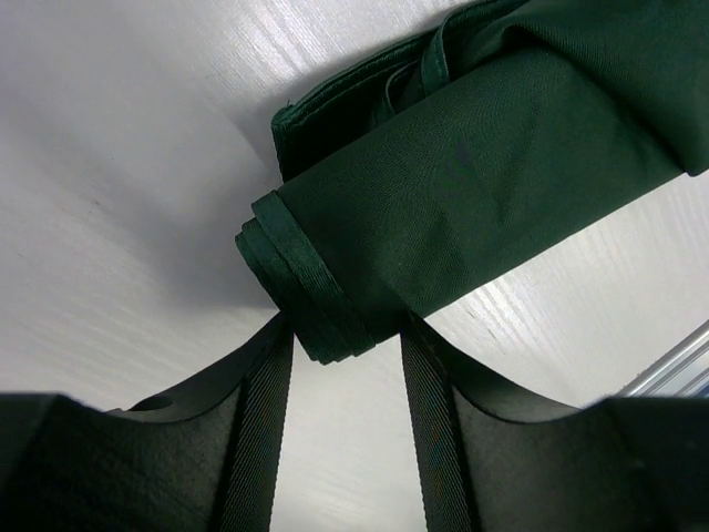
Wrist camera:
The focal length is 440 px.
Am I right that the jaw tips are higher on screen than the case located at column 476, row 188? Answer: no
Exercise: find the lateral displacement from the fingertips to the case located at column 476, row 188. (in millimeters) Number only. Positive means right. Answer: 39
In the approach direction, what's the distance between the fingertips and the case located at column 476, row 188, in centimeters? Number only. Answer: 1.8
